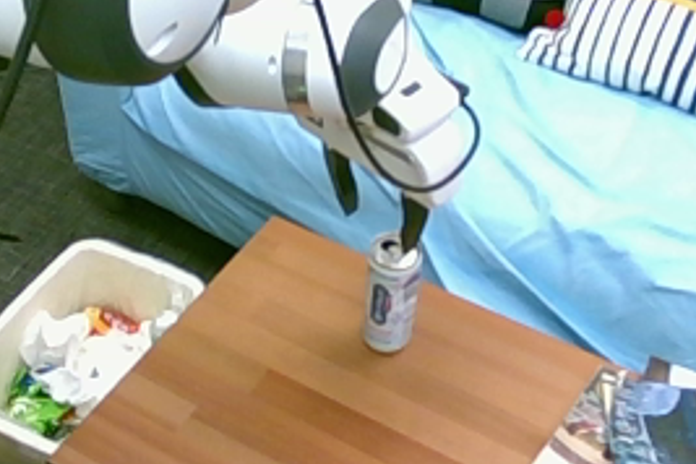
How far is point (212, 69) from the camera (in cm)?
80.9
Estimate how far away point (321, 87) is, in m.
0.781
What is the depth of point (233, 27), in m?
0.798
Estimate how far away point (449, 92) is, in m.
0.884
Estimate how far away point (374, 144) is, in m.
0.951
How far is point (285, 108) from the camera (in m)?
0.817
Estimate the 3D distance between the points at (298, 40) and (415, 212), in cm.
26.4
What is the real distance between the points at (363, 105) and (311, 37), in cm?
6.7
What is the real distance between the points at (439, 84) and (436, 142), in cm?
4.9
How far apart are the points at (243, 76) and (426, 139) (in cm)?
18.0
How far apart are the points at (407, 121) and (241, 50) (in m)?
0.163
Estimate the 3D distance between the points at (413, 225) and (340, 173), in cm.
10.1
